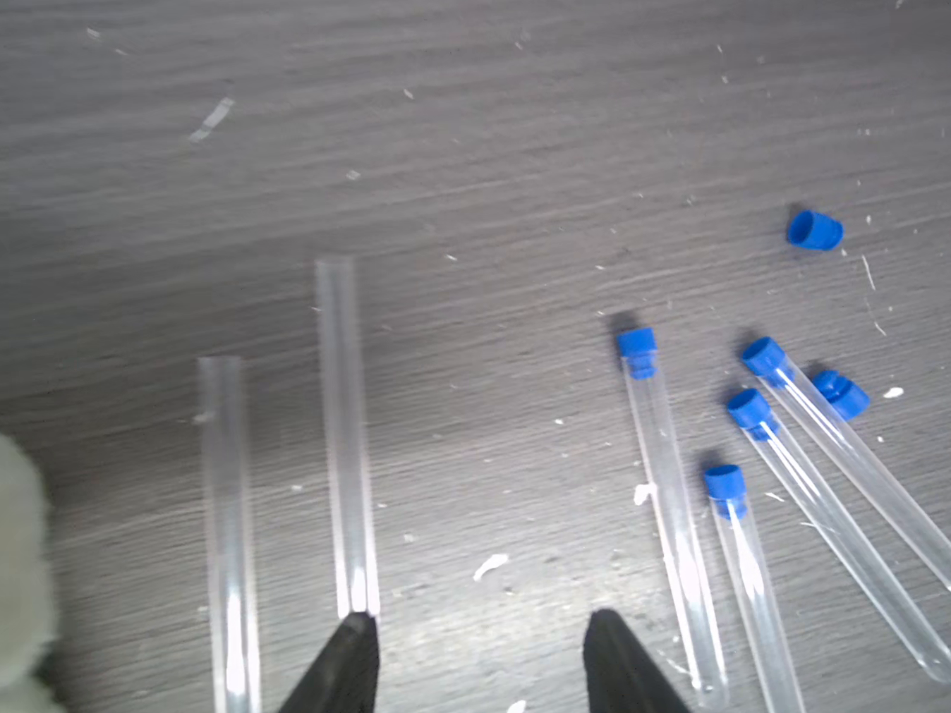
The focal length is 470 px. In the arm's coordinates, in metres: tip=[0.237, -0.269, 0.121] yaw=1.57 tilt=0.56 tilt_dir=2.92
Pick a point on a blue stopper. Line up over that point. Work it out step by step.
Blue stopper: at (635, 343)
Going straight down, the gripper lands at: (434, 522)
Gap right in the image ≈ 0.085 m
Gap up in the image ≈ 0.070 m
Image right, in the arm's axes = (cos(yaw), sin(yaw)) = (cos(1.57), sin(1.57)) = (0.001, 1.000)
Image up, in the arm's axes = (-sin(yaw), cos(yaw)) = (-1.000, 0.001)
Move = gap right × image right + gap up × image up = 0.085 × (0.001, 1.000) + 0.070 × (-1.000, 0.001) = (-0.070, 0.085) m
Goal = tip + move = (0.237, -0.269) + (-0.070, 0.085) = (0.167, -0.184) m
Length of the move = √((-0.070)² + 0.085²) = 0.110 m
Lined up already (within 0.02 m)? 0.110 ≥ 0.02, so no
